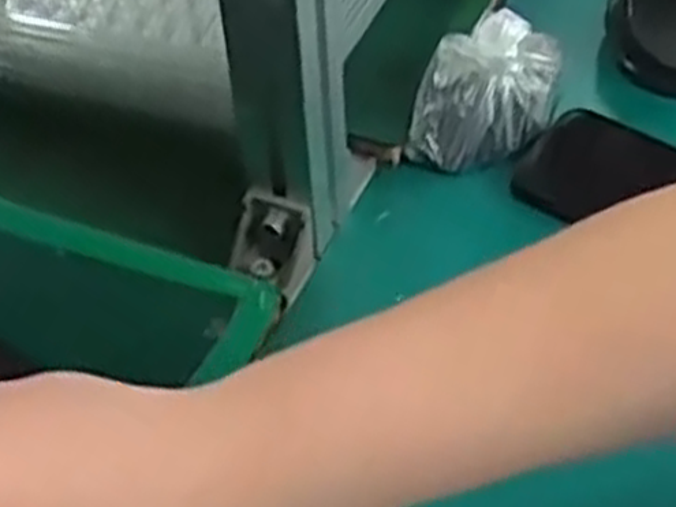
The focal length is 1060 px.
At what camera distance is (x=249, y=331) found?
0.511 meters

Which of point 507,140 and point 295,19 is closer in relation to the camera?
point 295,19

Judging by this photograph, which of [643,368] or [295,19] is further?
[295,19]

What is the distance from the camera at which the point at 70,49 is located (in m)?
0.602

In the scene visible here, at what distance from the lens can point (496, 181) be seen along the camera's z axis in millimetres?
574

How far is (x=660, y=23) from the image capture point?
626 mm

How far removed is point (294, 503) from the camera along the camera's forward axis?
27.2 centimetres

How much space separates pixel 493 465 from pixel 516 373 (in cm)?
2.5

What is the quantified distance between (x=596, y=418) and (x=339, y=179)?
11.48 inches

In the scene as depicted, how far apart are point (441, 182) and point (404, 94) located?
0.231 m

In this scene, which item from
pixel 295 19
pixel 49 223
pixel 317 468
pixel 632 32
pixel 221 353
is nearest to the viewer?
pixel 317 468

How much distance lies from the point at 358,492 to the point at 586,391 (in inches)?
2.63

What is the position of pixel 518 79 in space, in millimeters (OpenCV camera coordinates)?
(100, -97, 580)

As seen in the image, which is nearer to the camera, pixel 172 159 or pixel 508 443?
pixel 508 443

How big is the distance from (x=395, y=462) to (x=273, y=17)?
9.27 inches

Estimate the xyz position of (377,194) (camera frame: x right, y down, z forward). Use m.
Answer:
(0.023, -0.033, 0.590)

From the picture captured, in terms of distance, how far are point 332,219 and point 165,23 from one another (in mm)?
145

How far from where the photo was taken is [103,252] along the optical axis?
1.800ft

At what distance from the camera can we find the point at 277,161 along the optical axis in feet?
1.727

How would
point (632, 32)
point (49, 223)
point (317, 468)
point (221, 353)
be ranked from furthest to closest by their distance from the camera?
point (632, 32) > point (49, 223) > point (221, 353) > point (317, 468)

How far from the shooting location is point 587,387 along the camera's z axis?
0.925 ft

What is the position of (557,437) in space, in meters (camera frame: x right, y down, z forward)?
(0.060, 0.050, 0.285)

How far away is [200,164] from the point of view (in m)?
0.596
